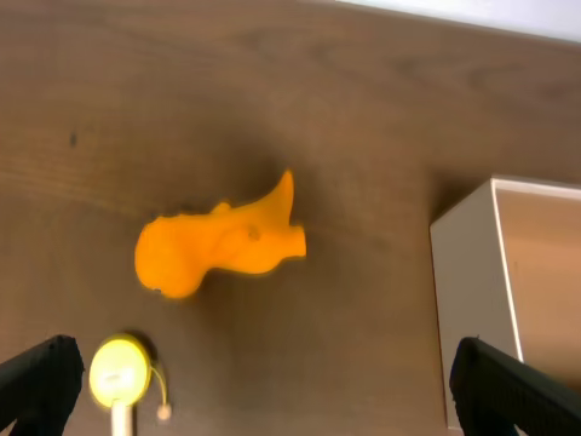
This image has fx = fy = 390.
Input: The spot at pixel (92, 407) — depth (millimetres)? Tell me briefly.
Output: 296 mm or so.
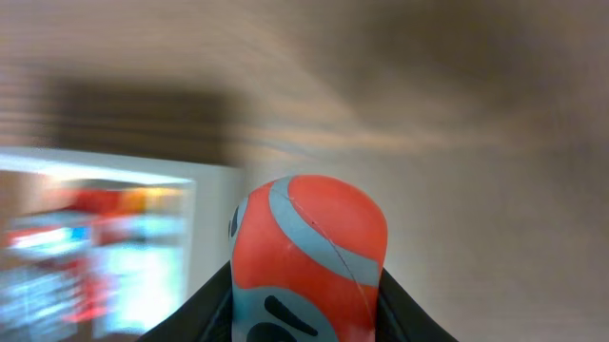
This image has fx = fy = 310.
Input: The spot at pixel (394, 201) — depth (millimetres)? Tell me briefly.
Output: 245 mm or so.
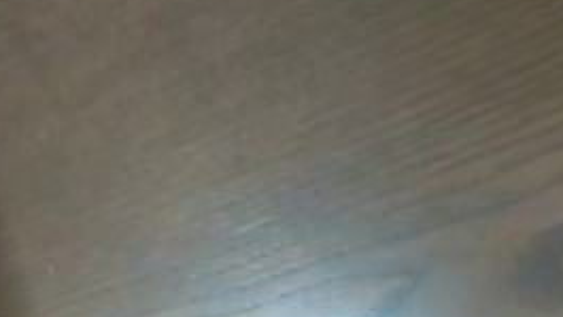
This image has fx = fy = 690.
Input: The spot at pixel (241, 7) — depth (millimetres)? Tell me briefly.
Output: 301 mm or so.
